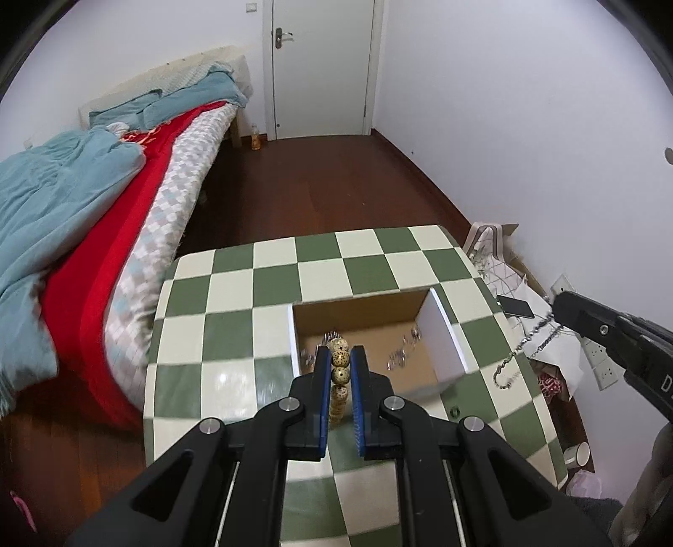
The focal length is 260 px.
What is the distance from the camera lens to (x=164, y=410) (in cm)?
24.6

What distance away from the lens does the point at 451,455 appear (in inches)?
2.43

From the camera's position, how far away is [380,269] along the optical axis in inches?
16.44

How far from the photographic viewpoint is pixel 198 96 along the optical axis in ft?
3.810

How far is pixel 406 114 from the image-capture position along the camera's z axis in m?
1.447

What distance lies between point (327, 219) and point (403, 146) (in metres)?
0.950

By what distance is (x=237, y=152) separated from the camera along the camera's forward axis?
5.825 ft

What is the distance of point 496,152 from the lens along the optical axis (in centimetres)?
83.0

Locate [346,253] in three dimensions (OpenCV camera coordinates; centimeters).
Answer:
(1.3, -5.4, 43.6)

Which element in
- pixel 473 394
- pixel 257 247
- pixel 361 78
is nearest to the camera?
pixel 473 394

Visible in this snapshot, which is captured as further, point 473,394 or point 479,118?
point 479,118

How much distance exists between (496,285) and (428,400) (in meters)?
0.621

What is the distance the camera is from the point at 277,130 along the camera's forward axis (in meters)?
1.863

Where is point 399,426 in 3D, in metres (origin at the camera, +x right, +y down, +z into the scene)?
(0.019, 0.044, 0.070)

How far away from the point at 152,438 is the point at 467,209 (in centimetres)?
139.0

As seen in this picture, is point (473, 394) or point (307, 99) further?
point (307, 99)

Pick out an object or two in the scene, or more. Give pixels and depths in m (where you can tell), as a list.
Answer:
- small black ring [453, 410]
- open white cardboard box [446, 341]: 0.275 m
- wooden bead bracelet [340, 379]
- checkered table [236, 303]: 0.360 m
- thin silver chain [518, 349]

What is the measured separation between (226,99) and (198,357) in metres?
1.706
